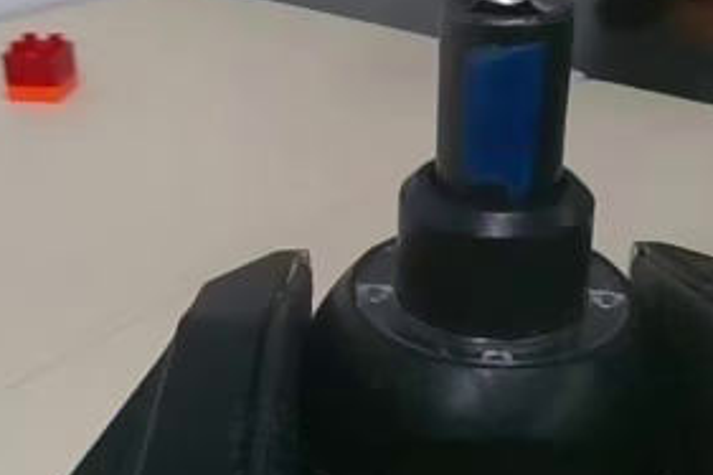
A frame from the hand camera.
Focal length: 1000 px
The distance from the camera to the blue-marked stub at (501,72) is 7.5 cm.
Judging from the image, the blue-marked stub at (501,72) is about 1.1 cm long.
